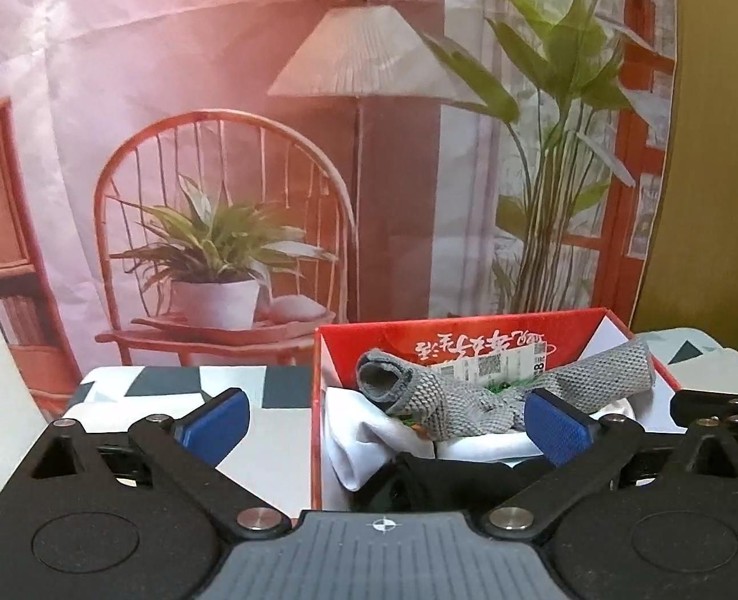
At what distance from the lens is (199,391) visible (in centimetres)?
50.9

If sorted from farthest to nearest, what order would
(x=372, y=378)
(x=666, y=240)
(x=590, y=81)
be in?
(x=666, y=240) > (x=590, y=81) > (x=372, y=378)

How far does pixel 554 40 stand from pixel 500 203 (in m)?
0.256

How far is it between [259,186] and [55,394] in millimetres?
641

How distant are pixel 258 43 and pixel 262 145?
0.140 metres

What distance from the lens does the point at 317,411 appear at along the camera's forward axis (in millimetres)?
300

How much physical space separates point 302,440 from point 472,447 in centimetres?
20.4

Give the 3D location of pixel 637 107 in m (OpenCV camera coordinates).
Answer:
(0.411, -0.296, 0.515)

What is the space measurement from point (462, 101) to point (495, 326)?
309 mm

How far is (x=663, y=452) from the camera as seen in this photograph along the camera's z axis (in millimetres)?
77

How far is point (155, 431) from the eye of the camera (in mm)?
87

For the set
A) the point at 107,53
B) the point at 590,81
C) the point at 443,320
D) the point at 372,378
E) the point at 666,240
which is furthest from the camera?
the point at 666,240

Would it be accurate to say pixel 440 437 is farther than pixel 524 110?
No

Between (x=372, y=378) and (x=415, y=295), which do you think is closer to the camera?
(x=372, y=378)

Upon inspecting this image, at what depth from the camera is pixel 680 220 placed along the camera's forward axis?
583mm

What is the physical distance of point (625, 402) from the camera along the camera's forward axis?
1.089 feet

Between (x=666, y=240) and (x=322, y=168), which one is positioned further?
(x=666, y=240)

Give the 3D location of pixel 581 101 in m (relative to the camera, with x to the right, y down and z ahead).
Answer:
(0.304, -0.286, 0.514)

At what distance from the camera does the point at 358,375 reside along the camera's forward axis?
0.309 metres

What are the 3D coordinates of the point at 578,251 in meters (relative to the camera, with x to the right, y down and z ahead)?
(0.337, -0.078, 0.630)

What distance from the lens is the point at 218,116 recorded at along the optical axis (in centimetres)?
50.6

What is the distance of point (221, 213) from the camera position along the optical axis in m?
0.574

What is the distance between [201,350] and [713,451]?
28.13 inches
